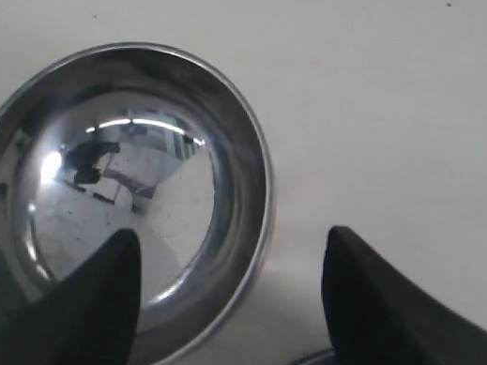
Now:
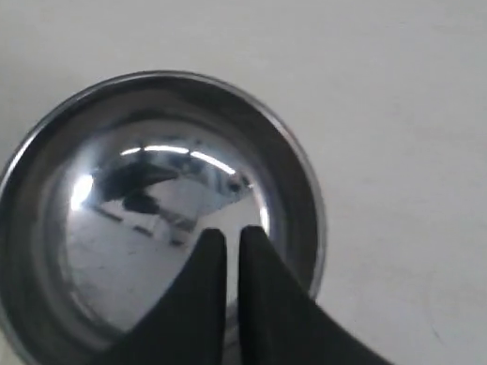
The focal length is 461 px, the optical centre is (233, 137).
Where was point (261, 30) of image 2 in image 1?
[408, 163]
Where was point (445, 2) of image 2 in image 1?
out of view
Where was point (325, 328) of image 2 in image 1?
on the gripper
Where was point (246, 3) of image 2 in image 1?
[381, 123]
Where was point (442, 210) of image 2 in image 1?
out of view
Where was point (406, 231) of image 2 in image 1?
out of view
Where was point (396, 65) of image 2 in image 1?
out of view
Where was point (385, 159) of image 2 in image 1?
out of view
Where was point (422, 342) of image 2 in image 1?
out of view
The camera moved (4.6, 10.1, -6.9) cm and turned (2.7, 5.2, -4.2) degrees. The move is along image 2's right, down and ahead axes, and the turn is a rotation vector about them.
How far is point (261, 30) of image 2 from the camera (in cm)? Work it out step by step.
Same point in image 1: (408, 163)
Lens distortion: small
With the camera's turn undone = (408, 163) rotated by (-2.7, -5.2, 4.2) degrees = (359, 195)
Parallax in y = 195 - 30 = 165 px
Pixels from centre = 195 - 137 = 58 px
Depth = (focal length * move down - pixels from centre * move ahead) / parallax = (461 * 10.1 - 58 * (-6.9)) / 165 = (4656.1 - (-400.2)) / 165 = 5056.3 / 165 = 30.6 cm
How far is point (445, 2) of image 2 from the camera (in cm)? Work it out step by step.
Same point in image 1: out of view, so can't triangulate
Depth by eye ≈ 30.2 cm
